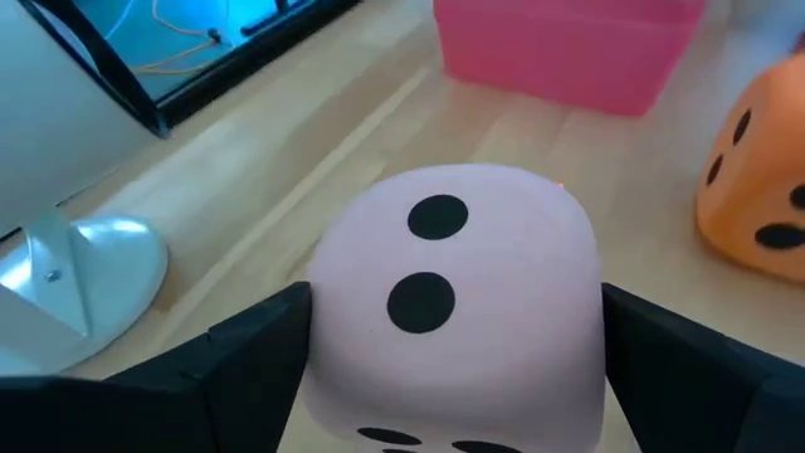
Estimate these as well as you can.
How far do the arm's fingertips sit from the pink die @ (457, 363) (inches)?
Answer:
1.1
